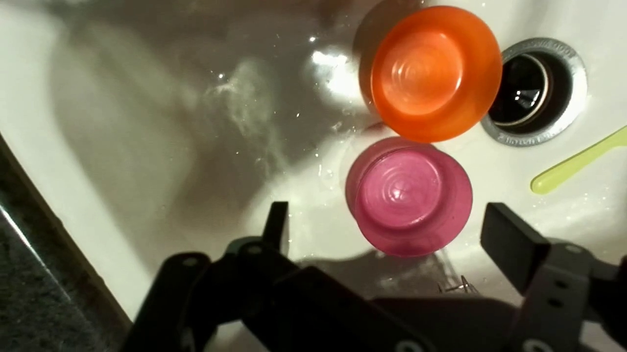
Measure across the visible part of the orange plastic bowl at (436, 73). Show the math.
Physical span ≈ 11.2 cm
Edges: (384, 37), (487, 110)
Span in the image = √((487 - 384)² + (110 - 37)²) = 126 px
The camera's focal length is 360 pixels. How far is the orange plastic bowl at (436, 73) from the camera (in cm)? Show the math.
Distance from the camera = focal length · physical span / span in the image = 360 · 11.2 / 126 = 32.0 cm
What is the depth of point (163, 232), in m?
0.27
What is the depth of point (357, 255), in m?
0.41
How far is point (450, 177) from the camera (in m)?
0.36
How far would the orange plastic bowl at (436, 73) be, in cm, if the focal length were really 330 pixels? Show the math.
Distance from the camera = focal length · physical span / span in the image = 330 · 11.2 / 126 = 29.3 cm
